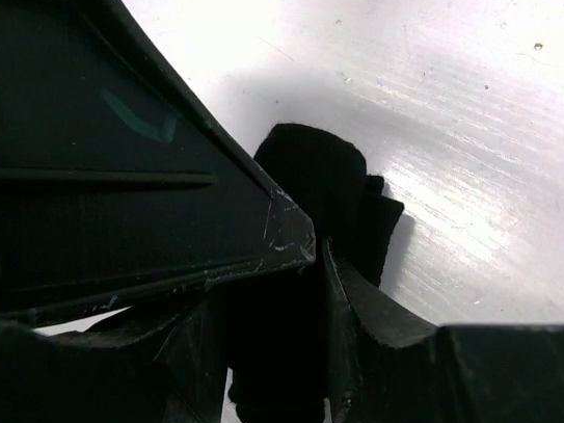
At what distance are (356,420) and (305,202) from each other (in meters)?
0.077

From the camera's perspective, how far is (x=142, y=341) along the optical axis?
64 millimetres

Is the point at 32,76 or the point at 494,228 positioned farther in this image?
the point at 494,228

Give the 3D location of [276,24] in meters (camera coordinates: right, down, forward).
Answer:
(-0.003, -0.095, 0.204)

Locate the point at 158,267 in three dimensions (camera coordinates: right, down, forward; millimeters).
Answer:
(-25, 11, 83)

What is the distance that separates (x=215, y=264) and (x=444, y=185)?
94 mm

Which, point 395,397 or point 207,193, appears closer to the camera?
point 395,397

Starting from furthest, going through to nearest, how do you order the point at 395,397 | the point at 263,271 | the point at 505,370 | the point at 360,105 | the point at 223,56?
the point at 223,56, the point at 360,105, the point at 263,271, the point at 395,397, the point at 505,370

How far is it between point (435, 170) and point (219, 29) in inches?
5.71

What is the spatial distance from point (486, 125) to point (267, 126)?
0.094 m

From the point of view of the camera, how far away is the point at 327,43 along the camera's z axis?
186 mm

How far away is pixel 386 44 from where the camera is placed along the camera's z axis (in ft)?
0.563

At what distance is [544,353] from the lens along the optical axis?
0.032 metres

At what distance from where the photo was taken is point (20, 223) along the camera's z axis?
0.067 metres

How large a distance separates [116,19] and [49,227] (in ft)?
0.134

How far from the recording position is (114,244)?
78 mm

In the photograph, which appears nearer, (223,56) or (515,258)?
(515,258)

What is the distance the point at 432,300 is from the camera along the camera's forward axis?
0.140 meters

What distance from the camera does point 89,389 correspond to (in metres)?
0.052

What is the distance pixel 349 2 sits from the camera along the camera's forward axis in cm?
18.6

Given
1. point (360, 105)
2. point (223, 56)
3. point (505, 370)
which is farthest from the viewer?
point (223, 56)

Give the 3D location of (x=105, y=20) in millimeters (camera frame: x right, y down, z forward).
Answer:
(-34, -37, 78)

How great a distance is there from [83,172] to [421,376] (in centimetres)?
6.5
